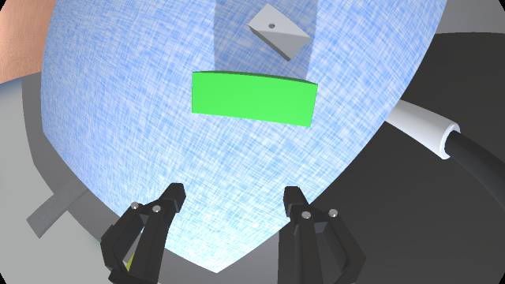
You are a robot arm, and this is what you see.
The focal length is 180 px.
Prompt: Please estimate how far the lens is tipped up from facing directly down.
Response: 24°.

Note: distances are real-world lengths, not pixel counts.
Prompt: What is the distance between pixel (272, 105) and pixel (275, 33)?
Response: 9 cm.

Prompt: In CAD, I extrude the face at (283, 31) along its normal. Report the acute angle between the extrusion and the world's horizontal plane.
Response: 90°.

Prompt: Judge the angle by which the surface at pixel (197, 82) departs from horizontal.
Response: 0°.

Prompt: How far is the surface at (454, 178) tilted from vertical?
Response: 0°.

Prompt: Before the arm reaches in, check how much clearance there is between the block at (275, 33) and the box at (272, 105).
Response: 2 cm.

